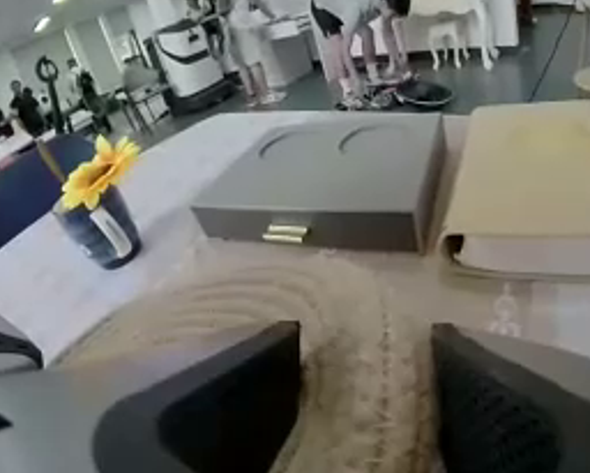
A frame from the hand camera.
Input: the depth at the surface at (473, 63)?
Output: Roughly 258.6 cm.
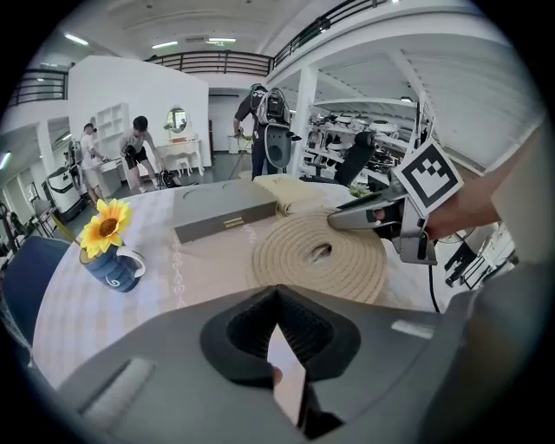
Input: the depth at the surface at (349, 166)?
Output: Roughly 122.9 cm.
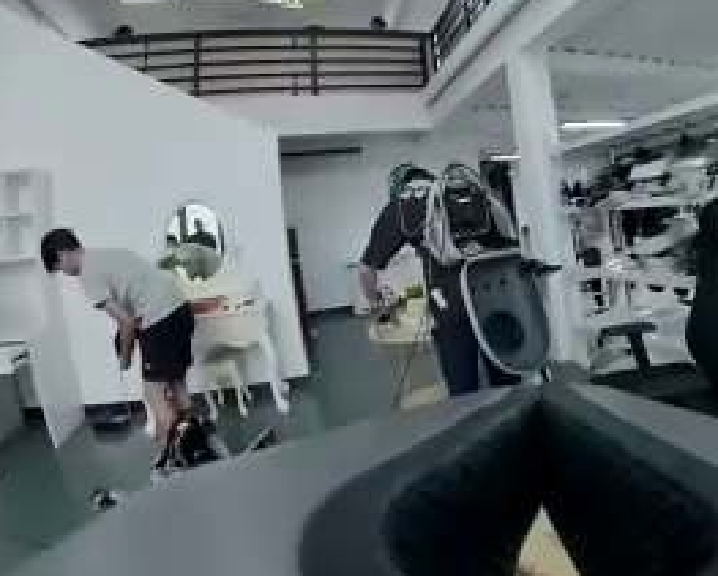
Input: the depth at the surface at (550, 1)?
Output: Roughly 191.4 cm.
